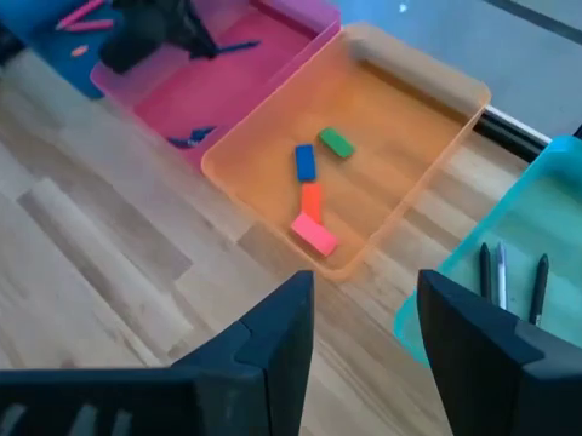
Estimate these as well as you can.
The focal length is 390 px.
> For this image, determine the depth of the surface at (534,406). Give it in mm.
In camera coordinates, the surface at (534,406) has a depth of 53 millimeters.
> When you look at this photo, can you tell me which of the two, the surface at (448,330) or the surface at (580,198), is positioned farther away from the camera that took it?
Between the surface at (580,198) and the surface at (448,330), the one that lies farther from the camera is the surface at (580,198).
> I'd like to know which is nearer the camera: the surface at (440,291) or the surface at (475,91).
Weighing the surface at (440,291) against the surface at (475,91) for camera distance, the nearer is the surface at (440,291).
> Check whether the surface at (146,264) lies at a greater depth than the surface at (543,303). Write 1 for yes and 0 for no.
1
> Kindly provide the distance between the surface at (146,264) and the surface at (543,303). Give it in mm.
The surface at (543,303) lies at a distance from the surface at (146,264) of about 407 millimeters.
